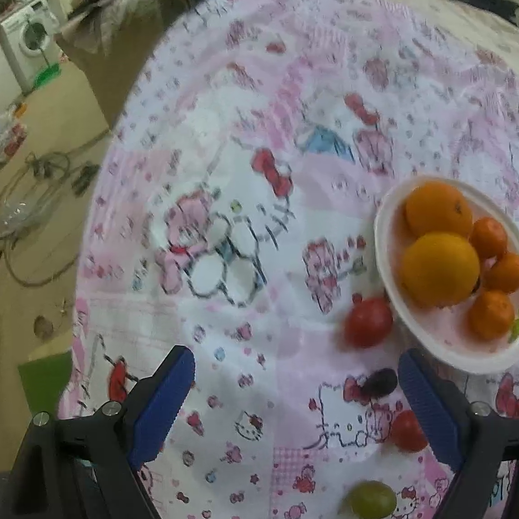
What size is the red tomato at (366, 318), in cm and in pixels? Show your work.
Real size ≈ 3.2 cm
Edge pixels: (362, 300), (372, 345)
Size in pixels = √((372 - 362)² + (345 - 300)²) = 46 px
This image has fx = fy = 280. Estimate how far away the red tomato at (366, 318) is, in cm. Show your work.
Distance = focal length × real size / size in pixels = 280 × 3.2 / 46 = 19.5 cm
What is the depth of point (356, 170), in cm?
24.2
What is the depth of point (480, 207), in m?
0.250
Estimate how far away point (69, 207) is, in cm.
73.9
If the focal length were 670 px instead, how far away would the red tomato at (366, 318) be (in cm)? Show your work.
Distance = focal length × real size / size in pixels = 670 × 3.2 / 46 = 46.6 cm
